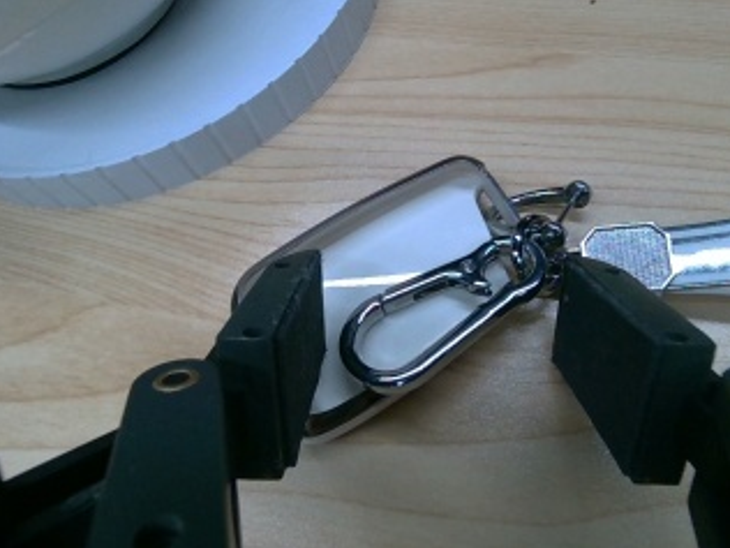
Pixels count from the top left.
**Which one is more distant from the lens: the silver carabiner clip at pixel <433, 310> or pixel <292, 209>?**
pixel <292, 209>

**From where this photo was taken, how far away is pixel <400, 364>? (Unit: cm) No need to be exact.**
10

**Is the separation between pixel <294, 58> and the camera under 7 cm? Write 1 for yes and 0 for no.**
0

